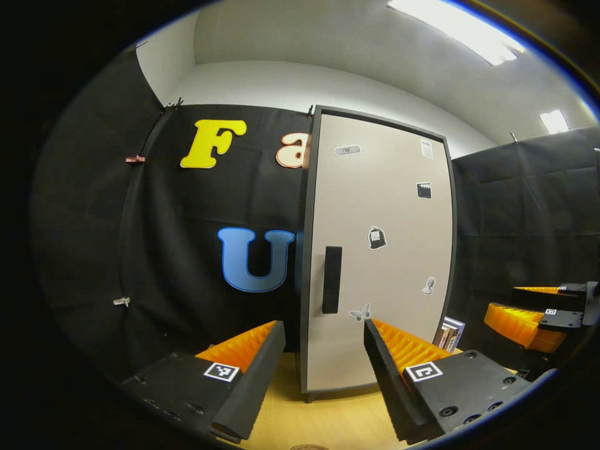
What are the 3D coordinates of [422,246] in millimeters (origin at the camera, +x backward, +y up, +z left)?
(-386, -55, -273)

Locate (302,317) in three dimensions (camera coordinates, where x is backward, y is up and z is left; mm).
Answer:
(-361, -209, -1)

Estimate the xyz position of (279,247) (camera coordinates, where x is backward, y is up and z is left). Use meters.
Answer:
(-0.811, -0.106, 0.087)

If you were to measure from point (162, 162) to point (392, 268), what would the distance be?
1031 mm

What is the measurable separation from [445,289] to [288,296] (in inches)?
23.86

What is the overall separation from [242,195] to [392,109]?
1212 millimetres

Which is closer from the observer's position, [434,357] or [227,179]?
[434,357]

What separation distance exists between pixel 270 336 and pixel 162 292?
86.7 centimetres

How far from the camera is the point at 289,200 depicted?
846mm

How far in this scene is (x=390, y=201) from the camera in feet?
1.28

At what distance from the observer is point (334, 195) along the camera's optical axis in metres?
0.39

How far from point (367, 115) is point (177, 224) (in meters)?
0.81

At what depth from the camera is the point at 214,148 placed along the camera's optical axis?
0.81 meters

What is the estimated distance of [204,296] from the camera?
2.386ft

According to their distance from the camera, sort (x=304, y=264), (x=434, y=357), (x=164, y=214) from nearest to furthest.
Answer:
(x=434, y=357) < (x=304, y=264) < (x=164, y=214)

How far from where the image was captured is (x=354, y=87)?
1077 mm

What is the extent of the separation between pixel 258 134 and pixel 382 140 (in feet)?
2.18

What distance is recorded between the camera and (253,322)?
75.2 centimetres

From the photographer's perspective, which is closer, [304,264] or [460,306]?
[304,264]

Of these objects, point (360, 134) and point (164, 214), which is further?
point (164, 214)

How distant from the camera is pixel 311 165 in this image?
0.39 metres

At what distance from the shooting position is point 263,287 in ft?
2.56

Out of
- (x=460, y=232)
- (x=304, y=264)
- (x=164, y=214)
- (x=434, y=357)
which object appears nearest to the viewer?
(x=434, y=357)
